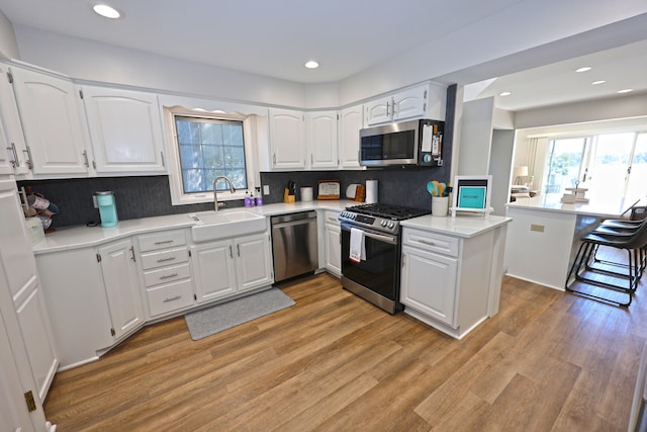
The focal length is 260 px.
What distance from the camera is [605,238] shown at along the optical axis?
2.91 metres

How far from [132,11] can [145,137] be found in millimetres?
1016

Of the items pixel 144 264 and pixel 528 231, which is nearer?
pixel 144 264

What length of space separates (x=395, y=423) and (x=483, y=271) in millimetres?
1473

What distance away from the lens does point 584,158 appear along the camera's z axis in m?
6.46

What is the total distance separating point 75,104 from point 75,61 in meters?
0.37

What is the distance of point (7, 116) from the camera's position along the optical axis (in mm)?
1691

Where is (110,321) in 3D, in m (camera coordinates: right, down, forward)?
(-1.67, 0.83, 2.04)

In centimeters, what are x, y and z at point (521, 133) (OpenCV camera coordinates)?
(540, -227, 709)

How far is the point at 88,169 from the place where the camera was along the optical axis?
222 cm

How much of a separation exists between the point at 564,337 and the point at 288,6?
3.37 m

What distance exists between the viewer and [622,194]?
6.02 metres

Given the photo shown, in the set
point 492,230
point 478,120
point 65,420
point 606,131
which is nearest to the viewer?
point 65,420

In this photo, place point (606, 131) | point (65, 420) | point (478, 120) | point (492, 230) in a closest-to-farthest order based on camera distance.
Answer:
point (65, 420), point (492, 230), point (478, 120), point (606, 131)

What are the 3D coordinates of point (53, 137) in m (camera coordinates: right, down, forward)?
(-2.08, -0.61, 1.99)

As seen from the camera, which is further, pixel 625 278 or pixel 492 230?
pixel 625 278

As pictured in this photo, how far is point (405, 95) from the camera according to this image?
8.61 ft

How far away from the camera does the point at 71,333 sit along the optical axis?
1.89 meters

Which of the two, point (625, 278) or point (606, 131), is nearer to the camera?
point (625, 278)

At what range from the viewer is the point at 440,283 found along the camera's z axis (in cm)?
218

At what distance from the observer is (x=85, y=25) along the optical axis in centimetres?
197

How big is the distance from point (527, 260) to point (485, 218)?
53.8 inches

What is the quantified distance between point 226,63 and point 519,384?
3724mm
